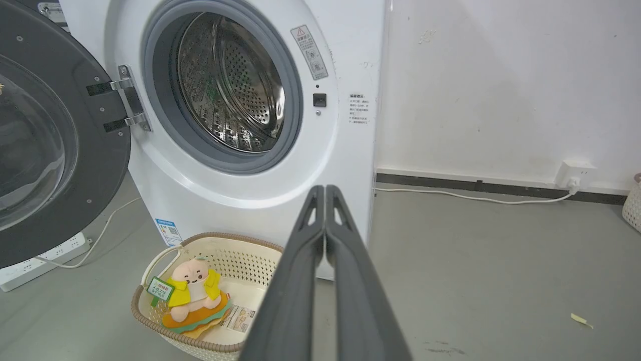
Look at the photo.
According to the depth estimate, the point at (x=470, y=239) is 75 cm from the camera.
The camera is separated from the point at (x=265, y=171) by 52 cm.
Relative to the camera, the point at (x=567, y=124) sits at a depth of 76 cm.
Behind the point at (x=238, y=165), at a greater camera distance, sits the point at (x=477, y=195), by 39 cm.
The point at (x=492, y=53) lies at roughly 72 cm from the camera.
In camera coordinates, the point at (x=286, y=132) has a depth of 46 cm.
